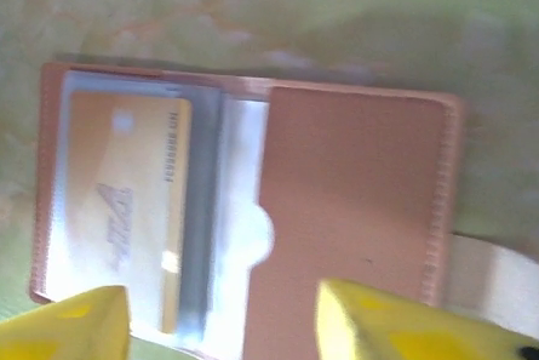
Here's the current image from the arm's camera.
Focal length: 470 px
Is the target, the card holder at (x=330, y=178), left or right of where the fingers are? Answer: right
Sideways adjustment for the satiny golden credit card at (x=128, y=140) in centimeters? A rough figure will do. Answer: 3cm to the left
